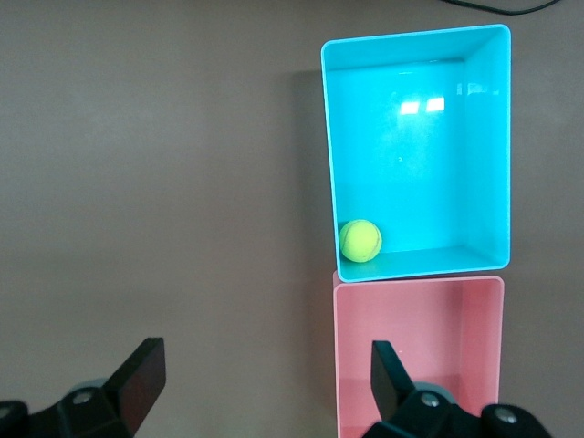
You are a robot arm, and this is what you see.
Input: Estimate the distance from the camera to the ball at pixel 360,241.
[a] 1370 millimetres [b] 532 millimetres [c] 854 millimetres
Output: b
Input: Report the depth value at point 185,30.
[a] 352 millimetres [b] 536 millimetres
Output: b
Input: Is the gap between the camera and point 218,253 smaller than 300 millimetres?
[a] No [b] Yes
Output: a
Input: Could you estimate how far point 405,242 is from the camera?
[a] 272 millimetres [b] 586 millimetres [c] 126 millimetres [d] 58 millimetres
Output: b
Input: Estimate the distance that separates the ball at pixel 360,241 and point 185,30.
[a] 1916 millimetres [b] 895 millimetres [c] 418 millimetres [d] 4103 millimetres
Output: c
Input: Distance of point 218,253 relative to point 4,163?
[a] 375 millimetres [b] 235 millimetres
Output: a
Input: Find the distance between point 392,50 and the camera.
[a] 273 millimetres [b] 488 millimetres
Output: b
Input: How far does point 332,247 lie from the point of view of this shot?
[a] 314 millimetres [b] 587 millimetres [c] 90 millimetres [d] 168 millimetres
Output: b
